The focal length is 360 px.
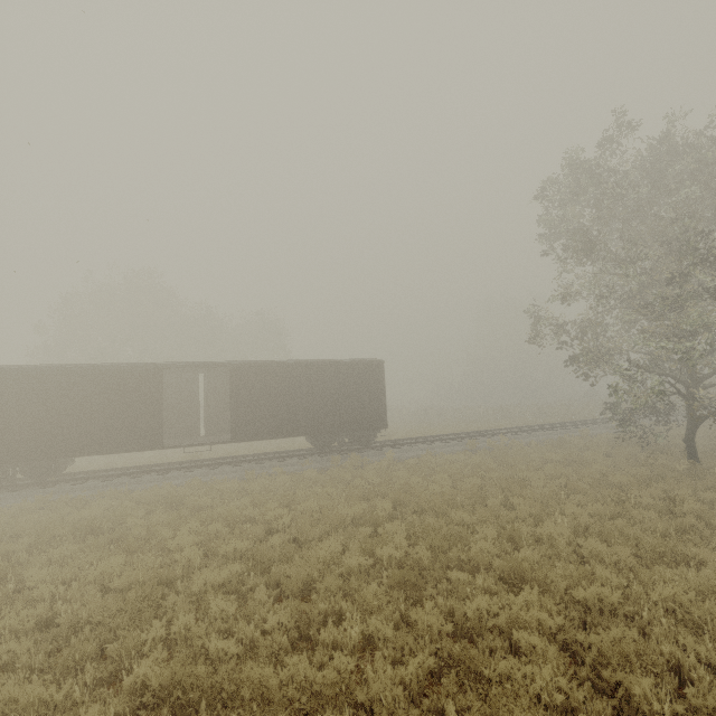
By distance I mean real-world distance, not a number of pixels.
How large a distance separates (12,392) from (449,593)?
17.2m

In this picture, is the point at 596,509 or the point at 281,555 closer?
the point at 281,555

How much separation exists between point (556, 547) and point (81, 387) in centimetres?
1737

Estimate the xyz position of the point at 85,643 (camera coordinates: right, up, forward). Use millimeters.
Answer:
(-3953, -4148, 5195)

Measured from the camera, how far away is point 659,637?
189 inches

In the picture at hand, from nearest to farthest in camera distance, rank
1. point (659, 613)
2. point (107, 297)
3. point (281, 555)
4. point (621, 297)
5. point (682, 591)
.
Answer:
point (659, 613), point (682, 591), point (281, 555), point (621, 297), point (107, 297)

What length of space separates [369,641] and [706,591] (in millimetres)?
5232

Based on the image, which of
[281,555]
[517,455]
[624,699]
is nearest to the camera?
[624,699]

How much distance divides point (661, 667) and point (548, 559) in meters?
3.19

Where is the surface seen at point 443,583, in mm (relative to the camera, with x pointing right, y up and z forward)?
(1560, -4110, 6527)

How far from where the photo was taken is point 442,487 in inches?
477

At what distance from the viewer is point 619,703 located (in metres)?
4.27

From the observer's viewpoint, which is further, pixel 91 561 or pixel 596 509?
pixel 596 509

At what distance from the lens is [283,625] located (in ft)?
18.2

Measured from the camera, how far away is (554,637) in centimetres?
516

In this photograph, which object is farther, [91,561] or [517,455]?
[517,455]

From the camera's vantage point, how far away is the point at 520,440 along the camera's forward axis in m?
20.4

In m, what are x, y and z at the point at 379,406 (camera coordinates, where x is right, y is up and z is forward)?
(1.17, -2.60, 19.12)

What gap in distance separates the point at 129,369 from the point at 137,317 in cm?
2194

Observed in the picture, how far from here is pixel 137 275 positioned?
34125 millimetres

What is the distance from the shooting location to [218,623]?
561 centimetres

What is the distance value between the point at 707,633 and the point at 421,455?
12.7m

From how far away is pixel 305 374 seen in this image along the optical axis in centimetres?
1792
